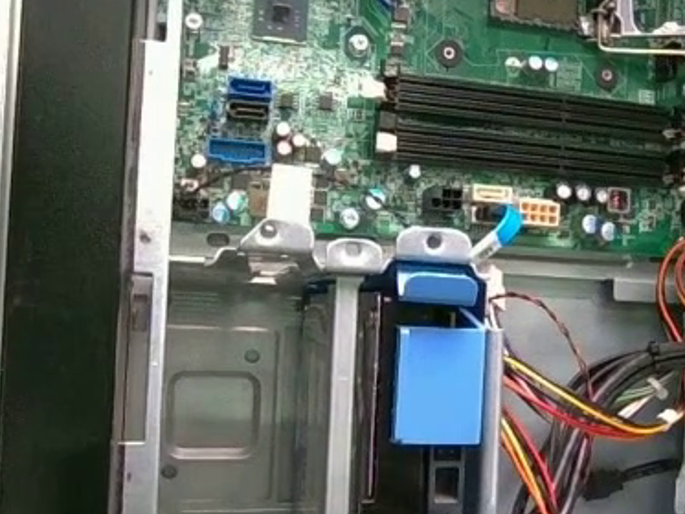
Query: Let me know the depth of the surface at 415,364.
Result: 16.1 centimeters.
Query: what's the real distance the surface at 504,0 to the surface at 415,364
Result: 21.8 centimeters.
Query: Depth estimate for the surface at 241,21, please.
Result: 30.4 centimeters.
Query: If I'm looking through this camera, how far away is the surface at 353,489?
Result: 16.4 centimeters.
Query: What's the length of the vector from the surface at 353,489 to the surface at 414,89?
Result: 19.0 centimeters.
Query: If I'm looking through this camera, how far away is the surface at 414,89?
Result: 30.6 centimeters.
